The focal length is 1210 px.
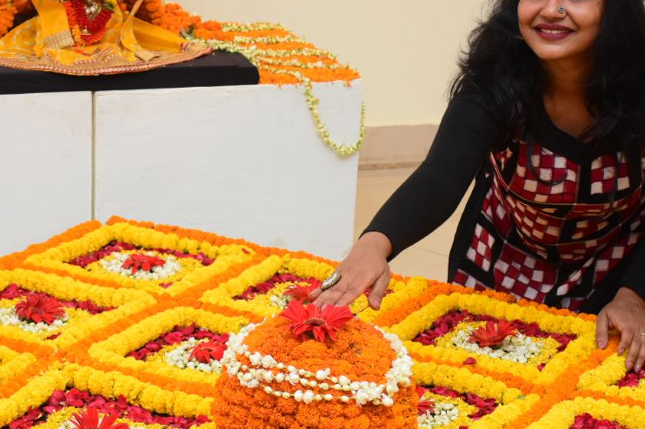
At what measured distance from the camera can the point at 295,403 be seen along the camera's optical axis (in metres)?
1.69

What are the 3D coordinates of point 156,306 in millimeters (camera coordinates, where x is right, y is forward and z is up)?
(-329, 2386, -181)

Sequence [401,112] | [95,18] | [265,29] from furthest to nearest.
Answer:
[401,112] > [265,29] > [95,18]

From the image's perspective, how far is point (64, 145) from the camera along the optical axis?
408 centimetres

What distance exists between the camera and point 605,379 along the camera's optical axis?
2148mm

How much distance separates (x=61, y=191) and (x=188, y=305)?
184 centimetres

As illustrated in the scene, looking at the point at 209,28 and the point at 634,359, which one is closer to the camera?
the point at 634,359

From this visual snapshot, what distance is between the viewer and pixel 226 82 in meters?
4.24

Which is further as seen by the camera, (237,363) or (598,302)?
(598,302)

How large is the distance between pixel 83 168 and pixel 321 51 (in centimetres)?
110

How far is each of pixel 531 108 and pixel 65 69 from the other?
2.02 metres

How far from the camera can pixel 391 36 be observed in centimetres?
583

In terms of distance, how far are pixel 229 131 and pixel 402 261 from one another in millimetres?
852

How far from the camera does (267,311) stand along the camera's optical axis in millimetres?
2388

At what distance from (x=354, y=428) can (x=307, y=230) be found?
2.84m

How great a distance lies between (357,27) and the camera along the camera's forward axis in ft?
18.9

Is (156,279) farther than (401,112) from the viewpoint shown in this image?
No

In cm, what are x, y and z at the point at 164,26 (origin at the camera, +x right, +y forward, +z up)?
(-58, 442, 69)

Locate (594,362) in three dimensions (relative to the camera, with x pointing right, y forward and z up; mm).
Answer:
(498, 2220, -272)

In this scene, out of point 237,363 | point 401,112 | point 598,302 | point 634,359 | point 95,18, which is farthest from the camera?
point 401,112

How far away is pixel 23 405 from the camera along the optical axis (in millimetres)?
2002

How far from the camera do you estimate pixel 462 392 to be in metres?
2.13

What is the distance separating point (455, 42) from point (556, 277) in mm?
3378
